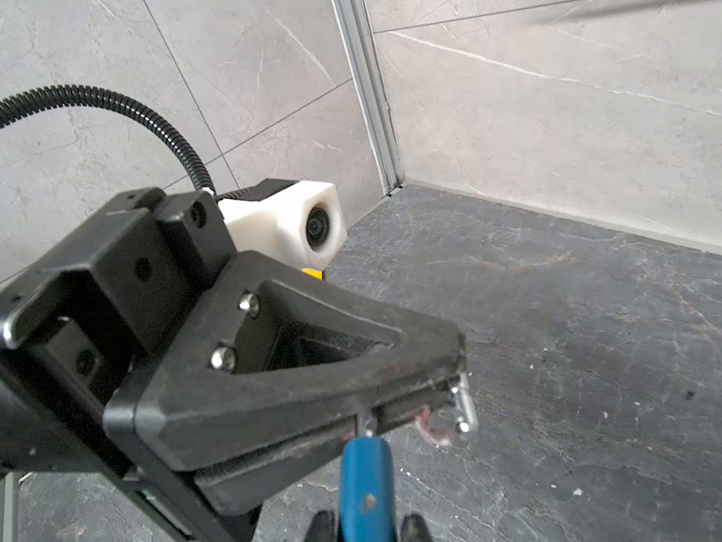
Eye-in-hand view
So how far away from us is the point at [333, 446] in this picture (meters)?

Approximately 0.109 metres.

What distance separates the point at [156, 223] from the camera (meters)?

The camera is 0.118 metres from the point at [156, 223].

Estimate the distance between the camera and the point at [710, 23]. (in meters)

The camera is 0.364 metres from the point at [710, 23].

